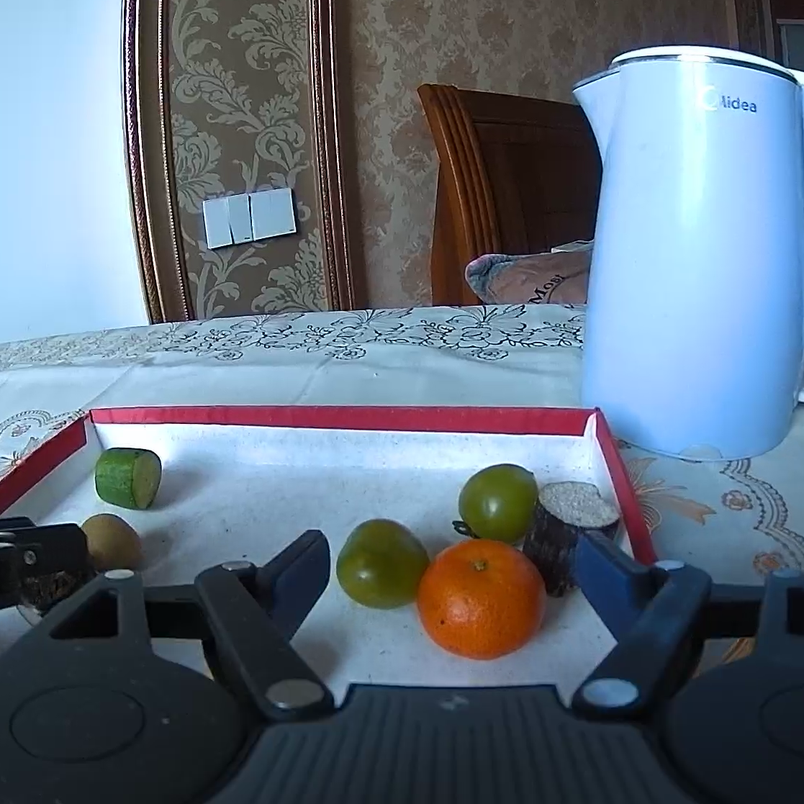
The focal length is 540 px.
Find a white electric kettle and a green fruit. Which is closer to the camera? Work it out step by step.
White electric kettle: at (702, 324), depth ≈ 26.5 cm
Green fruit: at (382, 562), depth ≈ 18.4 cm
Compare the depths: 18.4 < 26.5
Closer: green fruit
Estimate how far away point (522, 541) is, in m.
0.208
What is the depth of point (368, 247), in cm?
111.5
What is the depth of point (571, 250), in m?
1.215
